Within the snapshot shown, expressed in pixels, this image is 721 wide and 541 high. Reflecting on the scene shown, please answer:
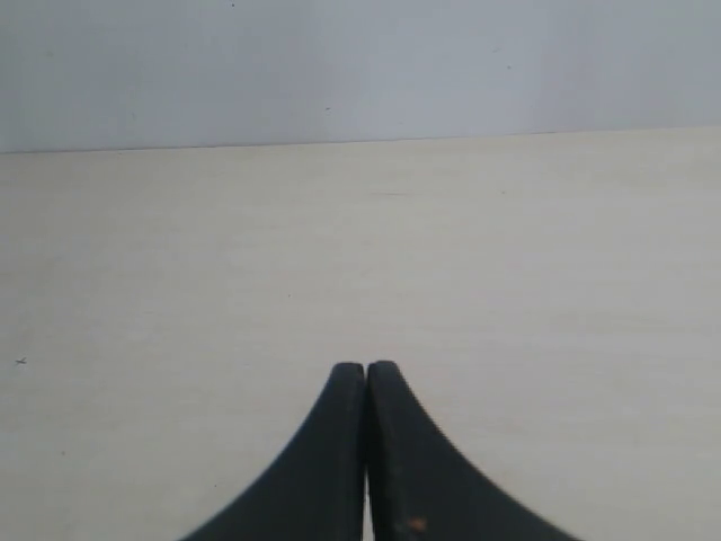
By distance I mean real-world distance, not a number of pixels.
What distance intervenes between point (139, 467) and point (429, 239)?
0.949 feet

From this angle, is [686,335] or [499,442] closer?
[499,442]

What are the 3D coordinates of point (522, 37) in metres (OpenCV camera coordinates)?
(0.173, -0.223, 0.593)

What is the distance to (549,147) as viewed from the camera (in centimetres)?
63.0

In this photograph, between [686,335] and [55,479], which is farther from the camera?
[686,335]

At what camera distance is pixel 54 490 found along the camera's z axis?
31.7 cm

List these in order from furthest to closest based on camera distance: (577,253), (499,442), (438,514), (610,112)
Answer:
1. (610,112)
2. (577,253)
3. (499,442)
4. (438,514)

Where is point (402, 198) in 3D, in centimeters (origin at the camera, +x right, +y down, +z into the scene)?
(4.4, -5.0, 56.0)

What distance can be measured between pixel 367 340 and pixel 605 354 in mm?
159

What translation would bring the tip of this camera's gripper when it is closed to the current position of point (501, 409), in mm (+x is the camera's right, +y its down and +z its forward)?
(85, 65, 220)

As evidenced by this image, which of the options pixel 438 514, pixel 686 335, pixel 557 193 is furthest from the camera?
pixel 557 193

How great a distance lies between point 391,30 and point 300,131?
162mm

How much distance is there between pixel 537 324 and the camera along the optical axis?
1.307 feet

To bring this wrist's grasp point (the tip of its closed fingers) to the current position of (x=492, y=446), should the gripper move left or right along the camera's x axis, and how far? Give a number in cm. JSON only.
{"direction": "right", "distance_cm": 7.5}

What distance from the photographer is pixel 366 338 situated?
1.308ft

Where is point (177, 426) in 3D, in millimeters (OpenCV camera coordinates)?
(-113, 111, 348)

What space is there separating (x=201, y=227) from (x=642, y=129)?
1.666 feet

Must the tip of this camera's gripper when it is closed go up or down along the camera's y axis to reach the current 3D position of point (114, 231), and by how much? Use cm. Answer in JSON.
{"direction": "up", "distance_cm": 5.0}

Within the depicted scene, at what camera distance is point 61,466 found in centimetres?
33.1

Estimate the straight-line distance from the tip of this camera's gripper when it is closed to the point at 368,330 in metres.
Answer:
0.286

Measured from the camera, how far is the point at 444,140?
2.193 feet

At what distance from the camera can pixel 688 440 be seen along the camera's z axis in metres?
0.314

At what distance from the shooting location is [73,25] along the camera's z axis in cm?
61.8

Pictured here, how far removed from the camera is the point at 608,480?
0.298 metres

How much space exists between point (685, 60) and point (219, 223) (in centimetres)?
52.0

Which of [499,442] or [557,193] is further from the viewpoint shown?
[557,193]

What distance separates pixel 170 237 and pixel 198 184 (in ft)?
0.358
